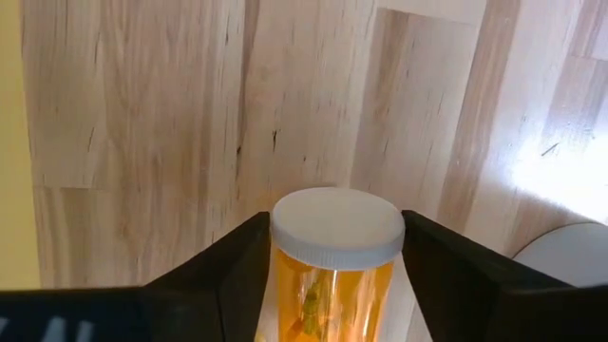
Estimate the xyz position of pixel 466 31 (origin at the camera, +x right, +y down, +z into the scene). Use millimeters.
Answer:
(55, -49, 108)

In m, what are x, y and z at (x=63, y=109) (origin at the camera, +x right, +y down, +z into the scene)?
(-0.075, -0.018, 0.092)

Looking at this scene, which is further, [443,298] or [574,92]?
[574,92]

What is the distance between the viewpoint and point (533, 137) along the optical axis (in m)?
0.125

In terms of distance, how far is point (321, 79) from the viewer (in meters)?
0.103

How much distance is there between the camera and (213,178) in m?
0.106

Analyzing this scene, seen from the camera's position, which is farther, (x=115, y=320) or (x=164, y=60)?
(x=164, y=60)

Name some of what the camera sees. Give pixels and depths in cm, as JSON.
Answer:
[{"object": "medicine bottle", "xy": [334, 256], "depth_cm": 8.4}]

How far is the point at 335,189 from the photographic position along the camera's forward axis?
0.374 feet

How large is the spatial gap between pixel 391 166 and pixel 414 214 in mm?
23

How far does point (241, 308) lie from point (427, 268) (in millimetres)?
50

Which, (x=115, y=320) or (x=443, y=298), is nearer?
(x=115, y=320)

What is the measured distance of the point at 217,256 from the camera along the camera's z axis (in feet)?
0.232

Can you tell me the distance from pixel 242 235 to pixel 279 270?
23 millimetres

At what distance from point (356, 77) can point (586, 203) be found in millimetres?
128

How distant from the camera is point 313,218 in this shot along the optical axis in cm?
9.7

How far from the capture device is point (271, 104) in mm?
103

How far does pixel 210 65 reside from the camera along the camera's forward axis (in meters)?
0.096
